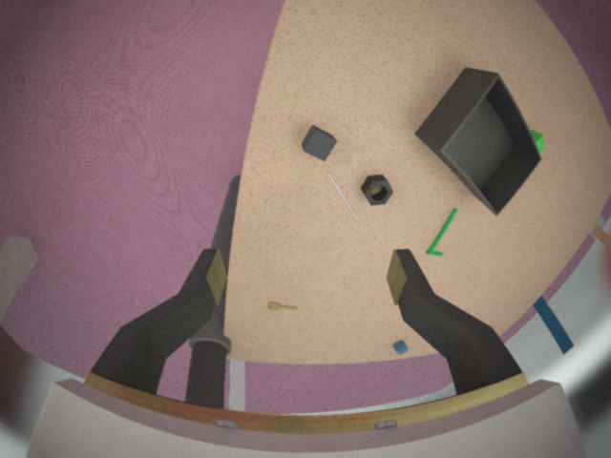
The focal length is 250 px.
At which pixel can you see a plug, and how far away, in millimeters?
[400, 347], 545 millimeters

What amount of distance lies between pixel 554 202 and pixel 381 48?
0.50 meters

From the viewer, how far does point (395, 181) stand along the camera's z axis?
294 mm

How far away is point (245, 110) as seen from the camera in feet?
2.82

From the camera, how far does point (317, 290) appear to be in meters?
0.40

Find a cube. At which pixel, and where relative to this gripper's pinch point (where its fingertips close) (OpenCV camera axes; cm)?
(318, 143), offset (1.2, -9.7, 12.5)

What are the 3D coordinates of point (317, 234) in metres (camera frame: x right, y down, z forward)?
(0.016, 0.007, 0.329)

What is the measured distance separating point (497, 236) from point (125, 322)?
2.30 m

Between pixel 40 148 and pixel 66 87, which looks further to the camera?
pixel 40 148

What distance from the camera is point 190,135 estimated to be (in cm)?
88.2

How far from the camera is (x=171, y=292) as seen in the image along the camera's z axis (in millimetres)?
1402

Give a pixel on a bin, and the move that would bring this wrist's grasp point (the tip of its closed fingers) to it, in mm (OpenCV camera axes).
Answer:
(484, 137), offset (236, -136, 153)

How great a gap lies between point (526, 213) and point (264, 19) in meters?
0.95

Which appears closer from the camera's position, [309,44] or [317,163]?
[309,44]

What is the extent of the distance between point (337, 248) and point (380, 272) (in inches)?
3.82

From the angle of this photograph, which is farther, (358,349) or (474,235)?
(358,349)

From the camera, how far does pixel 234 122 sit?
34.69 inches

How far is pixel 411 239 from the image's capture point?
355mm

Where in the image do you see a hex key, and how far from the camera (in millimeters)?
(441, 234), 348 millimeters

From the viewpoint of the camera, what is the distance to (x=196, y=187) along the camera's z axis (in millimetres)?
1021

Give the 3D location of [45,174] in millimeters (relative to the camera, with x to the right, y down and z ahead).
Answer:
(-1394, -294, 812)

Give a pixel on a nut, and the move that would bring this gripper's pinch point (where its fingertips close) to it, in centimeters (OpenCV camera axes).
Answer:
[380, 195], offset (9.0, -5.6, 18.7)
